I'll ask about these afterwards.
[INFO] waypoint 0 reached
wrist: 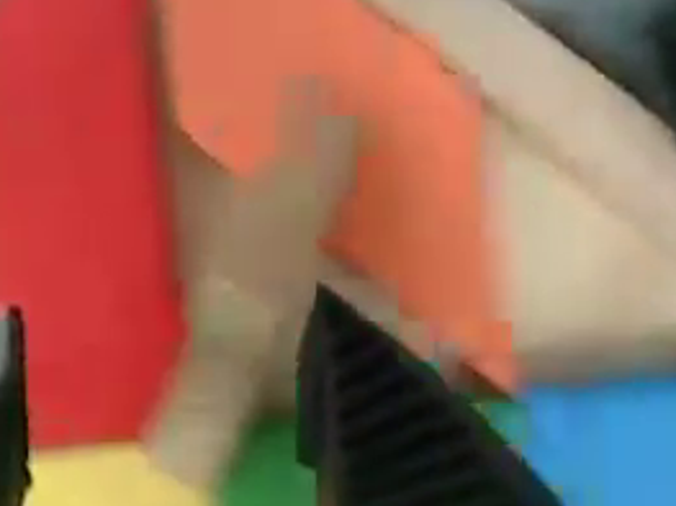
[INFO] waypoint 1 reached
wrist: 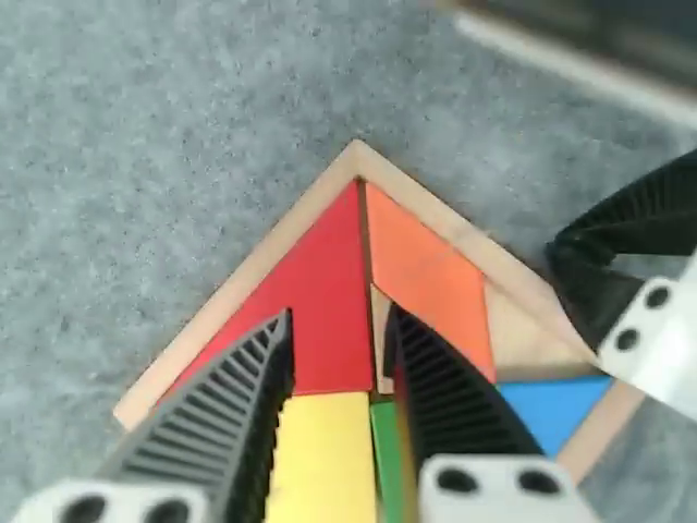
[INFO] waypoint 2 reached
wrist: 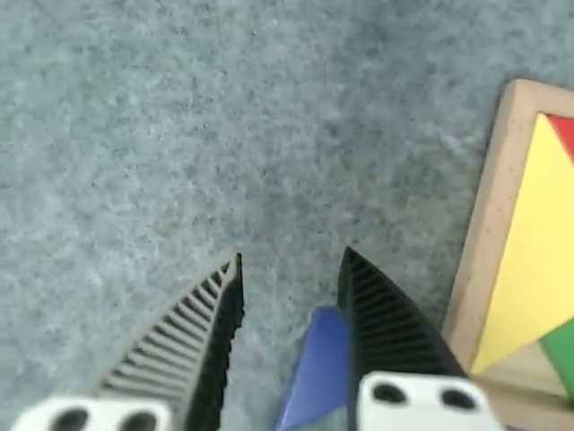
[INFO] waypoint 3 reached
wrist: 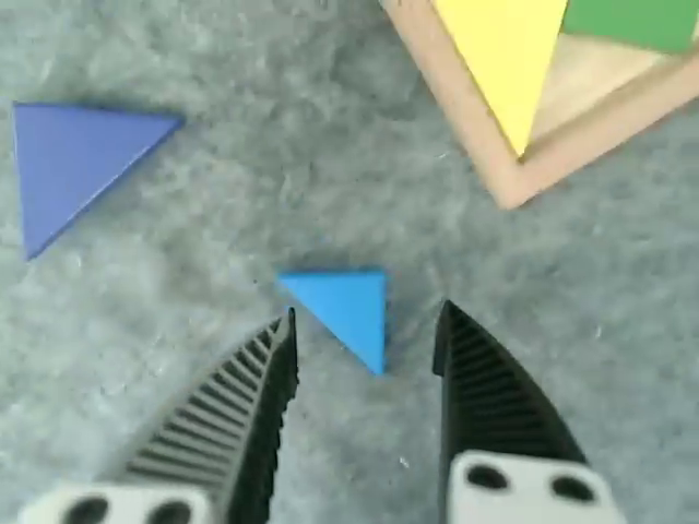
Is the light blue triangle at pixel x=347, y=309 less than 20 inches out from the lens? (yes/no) yes
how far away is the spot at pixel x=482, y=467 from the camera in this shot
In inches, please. approximately 2.9 inches
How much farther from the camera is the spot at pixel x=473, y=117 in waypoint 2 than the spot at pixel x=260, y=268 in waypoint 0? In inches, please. 0.9 inches
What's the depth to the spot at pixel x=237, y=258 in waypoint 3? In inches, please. approximately 6.4 inches
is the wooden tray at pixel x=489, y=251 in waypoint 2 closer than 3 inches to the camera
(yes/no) no
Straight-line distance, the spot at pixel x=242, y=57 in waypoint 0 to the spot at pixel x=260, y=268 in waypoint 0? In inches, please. approximately 1.0 inches
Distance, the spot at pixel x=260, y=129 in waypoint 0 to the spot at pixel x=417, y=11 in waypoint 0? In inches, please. approximately 0.9 inches
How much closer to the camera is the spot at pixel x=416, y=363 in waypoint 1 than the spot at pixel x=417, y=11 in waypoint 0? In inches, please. 1.5 inches
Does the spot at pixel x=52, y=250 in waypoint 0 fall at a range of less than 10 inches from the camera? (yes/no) yes
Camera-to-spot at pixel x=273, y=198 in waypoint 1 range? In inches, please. approximately 7.0 inches
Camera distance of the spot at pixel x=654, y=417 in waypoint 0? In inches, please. approximately 5.7 inches
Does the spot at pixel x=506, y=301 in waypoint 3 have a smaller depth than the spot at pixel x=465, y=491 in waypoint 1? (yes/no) no
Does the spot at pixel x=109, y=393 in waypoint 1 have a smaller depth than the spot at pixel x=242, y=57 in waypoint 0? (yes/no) no
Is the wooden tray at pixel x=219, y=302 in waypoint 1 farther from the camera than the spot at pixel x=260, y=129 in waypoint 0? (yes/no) yes
